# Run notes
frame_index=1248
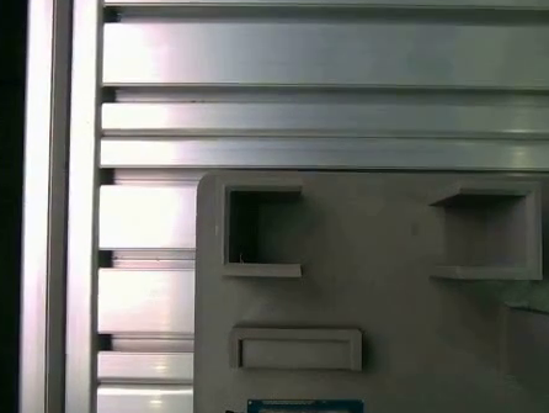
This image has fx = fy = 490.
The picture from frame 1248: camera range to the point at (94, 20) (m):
0.245
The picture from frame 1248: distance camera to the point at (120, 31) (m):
0.245
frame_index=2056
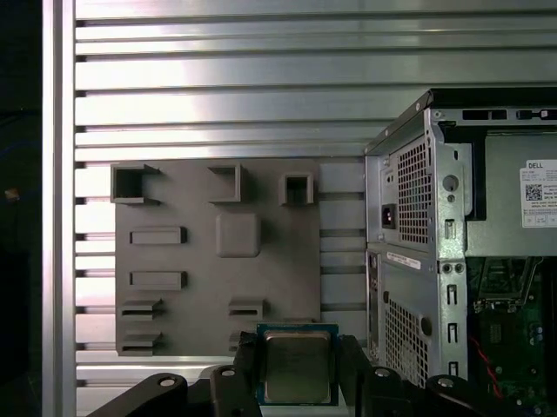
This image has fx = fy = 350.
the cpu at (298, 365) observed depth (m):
0.155
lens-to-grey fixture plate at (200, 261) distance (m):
0.368
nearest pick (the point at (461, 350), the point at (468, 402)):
point at (468, 402)
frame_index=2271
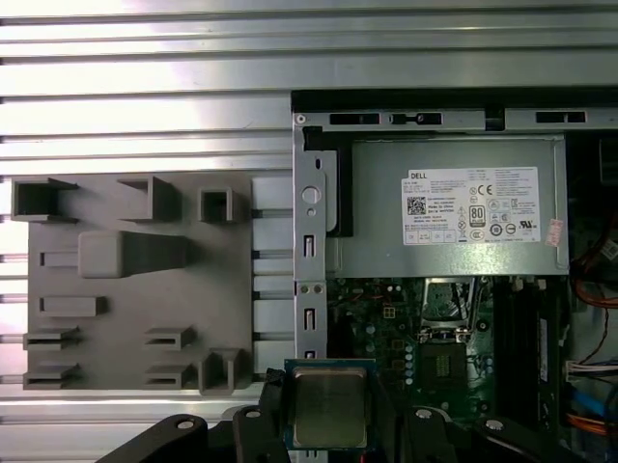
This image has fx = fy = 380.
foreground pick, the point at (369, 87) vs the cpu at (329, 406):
cpu at (329, 406)
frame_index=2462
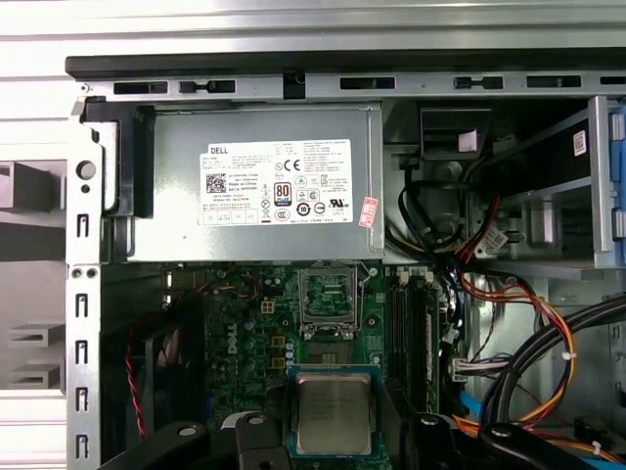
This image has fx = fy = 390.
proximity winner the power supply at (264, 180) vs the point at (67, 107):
power supply at (264, 180)
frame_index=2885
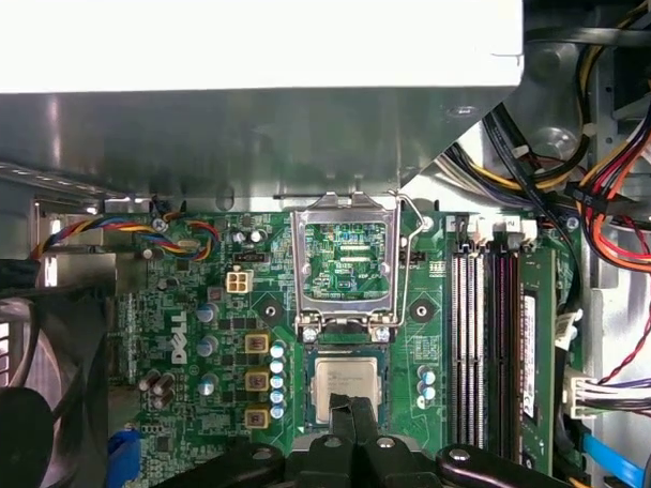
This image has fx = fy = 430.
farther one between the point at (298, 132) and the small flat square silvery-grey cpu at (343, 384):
small flat square silvery-grey cpu at (343, 384)
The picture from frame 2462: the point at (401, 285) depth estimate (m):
0.327
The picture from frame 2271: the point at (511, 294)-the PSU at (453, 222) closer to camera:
PSU at (453, 222)
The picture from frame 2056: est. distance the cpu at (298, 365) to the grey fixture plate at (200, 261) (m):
0.233
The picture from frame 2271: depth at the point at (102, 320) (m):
0.369
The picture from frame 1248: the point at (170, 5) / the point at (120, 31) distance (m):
0.028
